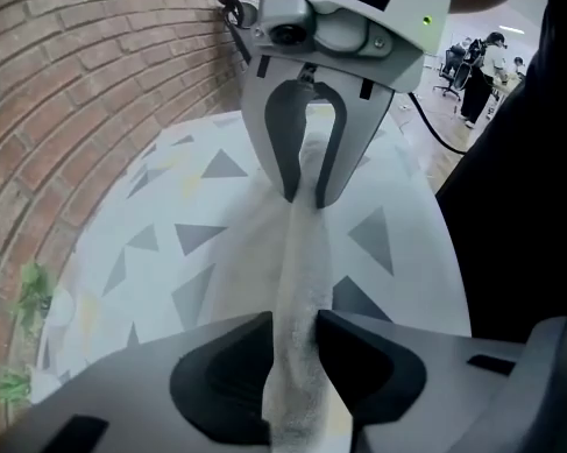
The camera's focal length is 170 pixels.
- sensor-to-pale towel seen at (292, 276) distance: 4.7 inches
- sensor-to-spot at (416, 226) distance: 6.1 inches
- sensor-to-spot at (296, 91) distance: 4.5 inches
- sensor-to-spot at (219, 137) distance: 12.9 inches
